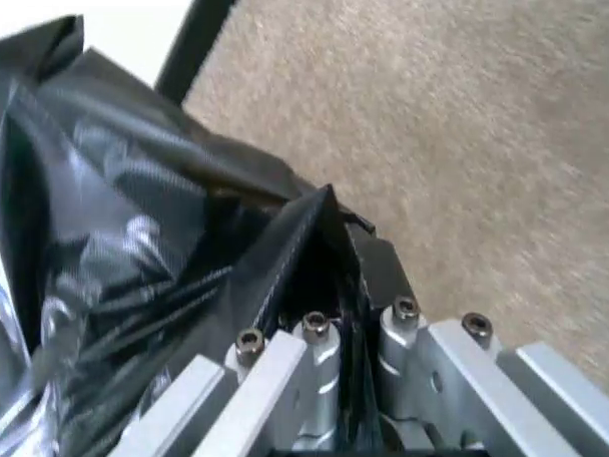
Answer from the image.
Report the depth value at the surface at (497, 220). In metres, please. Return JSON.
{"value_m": 0.27}
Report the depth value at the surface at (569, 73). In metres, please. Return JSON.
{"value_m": 0.25}
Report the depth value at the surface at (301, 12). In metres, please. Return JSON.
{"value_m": 0.39}
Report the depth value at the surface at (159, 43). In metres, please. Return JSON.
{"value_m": 0.44}
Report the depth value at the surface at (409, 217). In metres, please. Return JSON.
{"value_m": 0.31}
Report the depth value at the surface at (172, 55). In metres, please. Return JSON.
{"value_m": 0.46}
